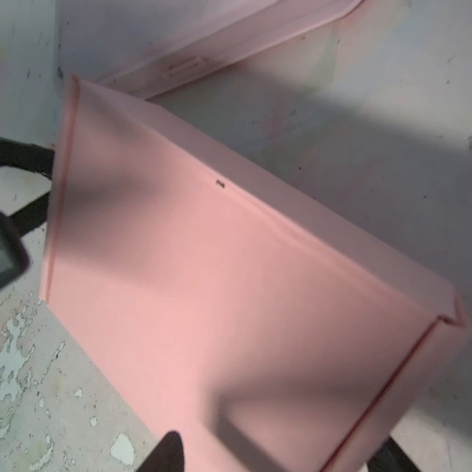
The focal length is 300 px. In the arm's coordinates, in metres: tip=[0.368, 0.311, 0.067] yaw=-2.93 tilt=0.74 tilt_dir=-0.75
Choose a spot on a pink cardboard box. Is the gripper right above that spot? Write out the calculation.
Pink cardboard box: pixel (267, 332)
Going straight down, the gripper lands at: (266, 446)
Error right in the image ≈ 0.004 m
Error up in the image ≈ 0.033 m
Image right, in the arm's axes = (cos(yaw), sin(yaw)) = (cos(-2.93), sin(-2.93)) = (-0.978, -0.210)
Image up, in the arm's axes = (-sin(yaw), cos(yaw)) = (0.210, -0.978)
Move = error right · image right + error up · image up = 0.004 · (-0.978, -0.210) + 0.033 · (0.210, -0.978) = (0.003, -0.033) m
Target = tip + move = (0.368, 0.311) + (0.003, -0.033) = (0.371, 0.278) m
Distance to move = √(0.003² + (-0.033)²) = 0.033 m
Lined up (within 0.02 m)? 0.033 ≥ 0.02, so no
